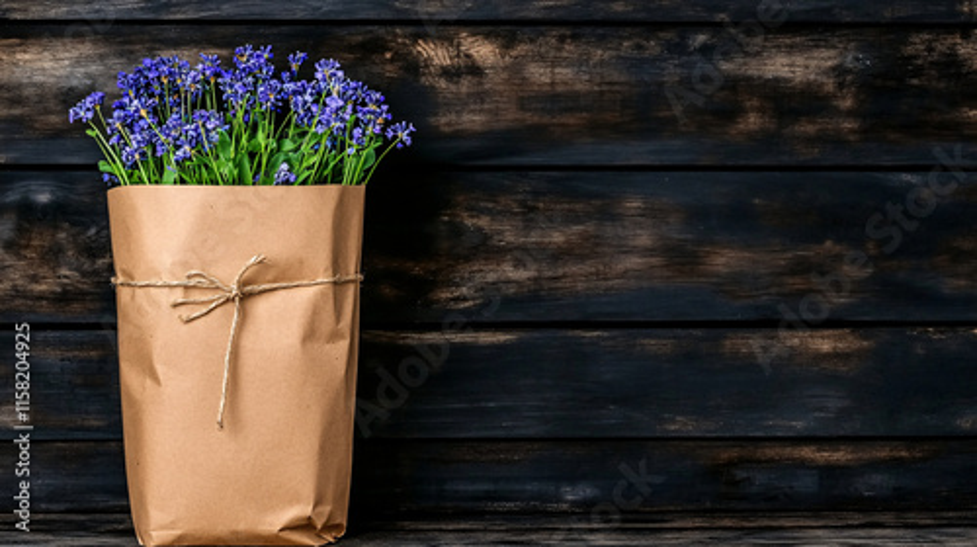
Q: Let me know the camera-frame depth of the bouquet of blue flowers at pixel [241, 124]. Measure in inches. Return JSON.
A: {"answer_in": 38.9}
